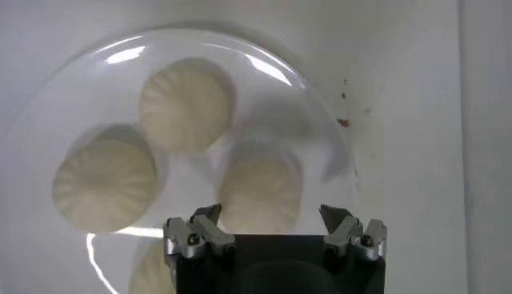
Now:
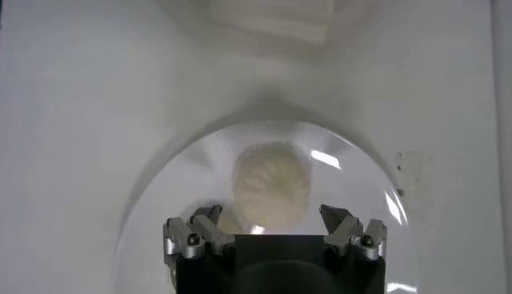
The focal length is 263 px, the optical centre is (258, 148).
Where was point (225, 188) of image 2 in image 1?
[130, 111]
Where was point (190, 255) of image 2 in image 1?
on the gripper
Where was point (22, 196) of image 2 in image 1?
out of view
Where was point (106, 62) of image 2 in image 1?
out of view
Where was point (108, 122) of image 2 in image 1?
out of view
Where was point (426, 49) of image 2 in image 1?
out of view
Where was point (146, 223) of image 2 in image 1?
[36, 145]
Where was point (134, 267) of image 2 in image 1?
[24, 194]
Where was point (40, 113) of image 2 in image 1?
out of view
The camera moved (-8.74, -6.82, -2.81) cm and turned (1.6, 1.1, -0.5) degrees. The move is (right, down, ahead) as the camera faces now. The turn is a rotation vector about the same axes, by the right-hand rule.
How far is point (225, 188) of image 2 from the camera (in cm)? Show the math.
Same point in image 1: (130, 111)
Lens distortion: small
Without the rotation = (130, 111) rotated by (-1.6, -1.1, 0.5) degrees = (124, 117)
Parallax in x = 124 - 225 = -101 px
Pixels from centre = 124 - 258 = -134 px
Depth = (focal length * move right - pixels from centre * move ahead) / parallax = (263 * (-8.74) - (-134) * (-2.81)) / (-101) = (-2298.62 - 376.54) / (-101) = -2675.16 / (-101) = 26.5 cm
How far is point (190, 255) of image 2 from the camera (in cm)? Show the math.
Same point in image 1: it moves with the camera, so can't triangulate
Depth by eye: about 13.7 cm
